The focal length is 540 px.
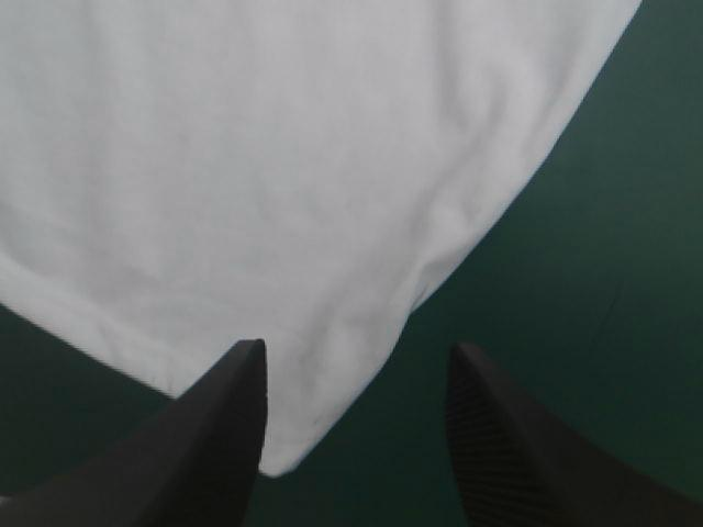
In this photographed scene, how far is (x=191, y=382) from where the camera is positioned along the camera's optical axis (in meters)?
0.25

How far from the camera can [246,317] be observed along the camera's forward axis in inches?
9.42

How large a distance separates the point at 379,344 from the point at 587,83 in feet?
0.43

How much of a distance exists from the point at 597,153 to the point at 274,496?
208 mm

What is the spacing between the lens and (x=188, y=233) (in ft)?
0.77

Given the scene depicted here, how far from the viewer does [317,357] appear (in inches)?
9.34

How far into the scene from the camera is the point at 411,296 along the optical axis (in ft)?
0.72

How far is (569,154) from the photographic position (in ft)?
0.69

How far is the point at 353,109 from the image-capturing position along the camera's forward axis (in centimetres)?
21.5

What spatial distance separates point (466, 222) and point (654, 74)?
86mm

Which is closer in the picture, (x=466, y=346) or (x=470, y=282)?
(x=466, y=346)

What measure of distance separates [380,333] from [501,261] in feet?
0.19

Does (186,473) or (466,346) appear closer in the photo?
(186,473)

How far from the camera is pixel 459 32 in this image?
0.20 metres

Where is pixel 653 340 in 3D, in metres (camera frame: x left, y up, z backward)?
(-0.119, -0.041, -0.216)

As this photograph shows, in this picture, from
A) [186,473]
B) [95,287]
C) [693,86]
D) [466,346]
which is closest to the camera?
[186,473]

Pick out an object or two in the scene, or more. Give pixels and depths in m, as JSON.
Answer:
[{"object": "T-shirt", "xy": [275, 165], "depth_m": 0.225}]

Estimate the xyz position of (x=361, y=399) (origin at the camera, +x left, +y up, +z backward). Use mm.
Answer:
(-5, -71, -240)
